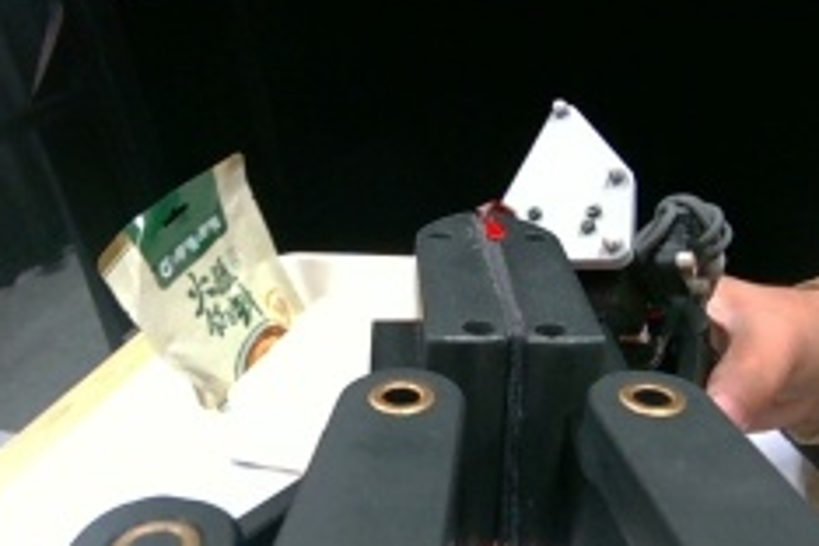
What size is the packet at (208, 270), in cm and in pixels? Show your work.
Actual span ≈ 12.4 cm
Opposite edges: (159, 200), (264, 349)
Apparent span = √((264 - 159)² + (349 - 200)²) = 182 px
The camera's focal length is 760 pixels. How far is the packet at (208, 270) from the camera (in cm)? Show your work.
Depth = focal length · actual span / apparent span = 760 · 12.4 / 182 = 51.8 cm
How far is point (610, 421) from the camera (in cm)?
7.5
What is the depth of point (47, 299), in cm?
249.3
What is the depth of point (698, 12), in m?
0.942
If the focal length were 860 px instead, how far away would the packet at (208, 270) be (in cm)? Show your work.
Depth = focal length · actual span / apparent span = 860 · 12.4 / 182 = 58.6 cm
